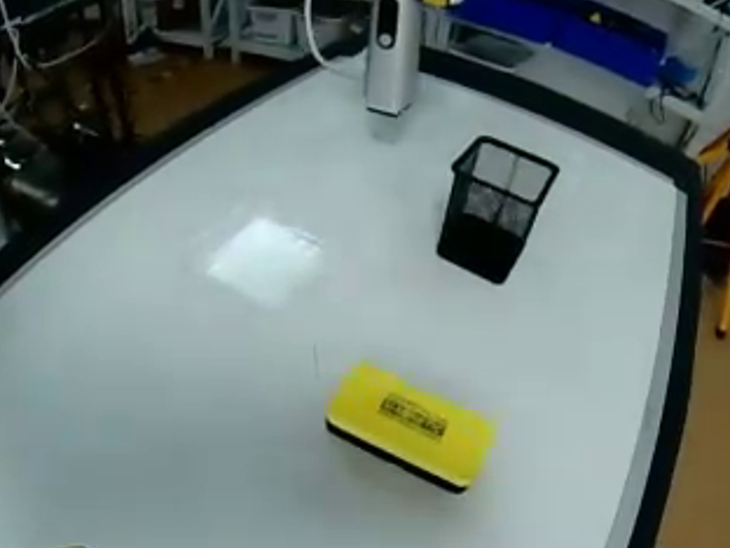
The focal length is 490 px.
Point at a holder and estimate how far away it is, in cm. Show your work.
Location: (497, 207)
Edge pixels: (451, 190), (532, 227)
Apparent span = sqrt((532 - 451)^2 + (227 - 190)^2) = 89 px
Physical span: about 7.4 cm
Distance = focal length * physical span / apparent span = 490 * 7.4 / 89 = 40.7 cm
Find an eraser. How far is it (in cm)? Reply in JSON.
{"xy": [408, 422], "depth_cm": 32.1}
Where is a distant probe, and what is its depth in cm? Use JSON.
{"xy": [389, 50], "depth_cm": 42.1}
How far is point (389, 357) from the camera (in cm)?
38.1
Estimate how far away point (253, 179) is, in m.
0.503
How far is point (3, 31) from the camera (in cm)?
102.9
